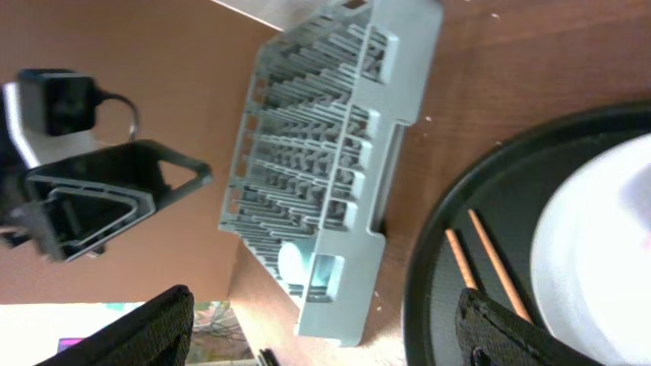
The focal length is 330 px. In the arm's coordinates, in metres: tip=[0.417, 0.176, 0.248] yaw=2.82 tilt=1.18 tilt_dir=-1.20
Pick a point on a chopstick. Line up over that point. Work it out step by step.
Chopstick: at (507, 284)
Where the gripper would land: (639, 308)
Error right in the image ≈ -0.086 m
Error up in the image ≈ 0.020 m
Image right, in the arm's axes = (cos(yaw), sin(yaw)) = (cos(2.82), sin(2.82)) = (-0.949, 0.316)
Image up, in the arm's axes = (-sin(yaw), cos(yaw)) = (-0.316, -0.949)
Move = error right × image right + error up × image up = -0.086 × (-0.949, 0.316) + 0.020 × (-0.316, -0.949) = (0.075, -0.046) m
New position = tip + move = (0.417, 0.176) + (0.075, -0.046) = (0.492, 0.130) m
Length of the move = √(0.075² + (-0.046)²) = 0.088 m
Already lined up (within 0.02 m)? 0.088 ≥ 0.02, so no
